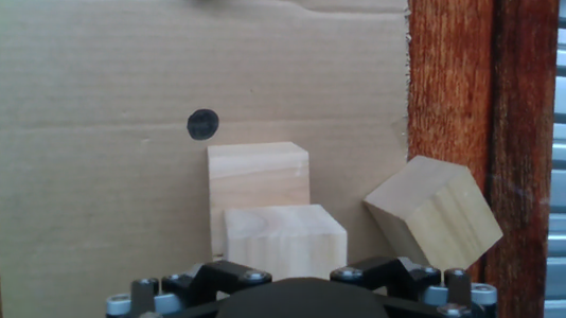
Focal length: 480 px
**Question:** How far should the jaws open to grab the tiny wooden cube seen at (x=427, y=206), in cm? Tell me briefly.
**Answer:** Probably around 8 centimetres.

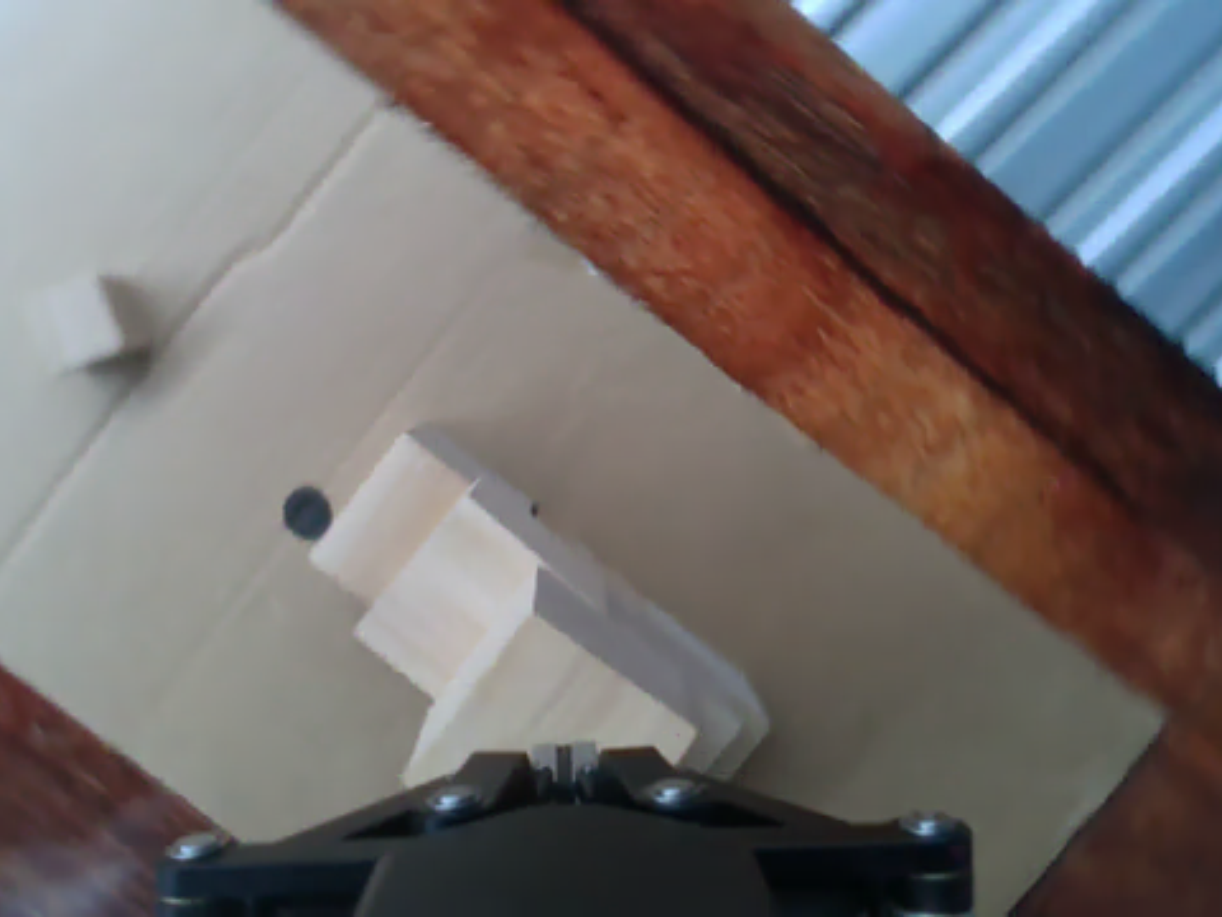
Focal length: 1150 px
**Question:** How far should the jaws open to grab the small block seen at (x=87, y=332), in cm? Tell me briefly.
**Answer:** Probably around 3 centimetres.

